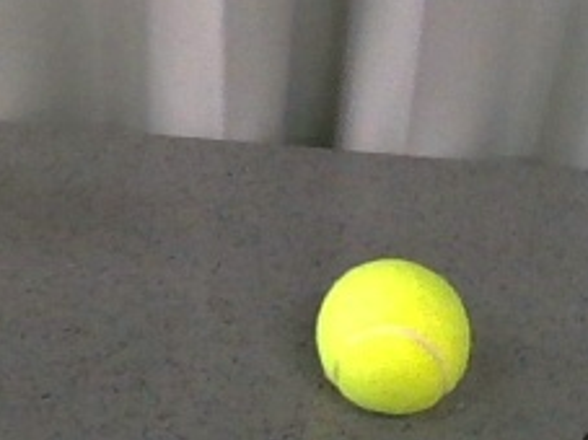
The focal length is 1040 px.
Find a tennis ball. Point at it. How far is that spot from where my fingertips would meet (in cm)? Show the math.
Where the fingertips would meet: at (268, 355), depth ≈ 10.0 cm
Tennis ball: at (389, 332), depth ≈ 44.4 cm
Ahead = object depth - fingertip depth = 44.4 - 10.0 = 34.4 cm
Right of the fingertips ≈ 7.9 cm
Down from the fingertips ≈ 6.7 cm
Distance = √(ahead² + right² + down²) = √(34.4² + 7.9² + 6.7²) = 35.9 cm
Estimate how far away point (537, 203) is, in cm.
62.1
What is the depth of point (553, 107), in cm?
67.9
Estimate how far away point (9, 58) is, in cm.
67.6
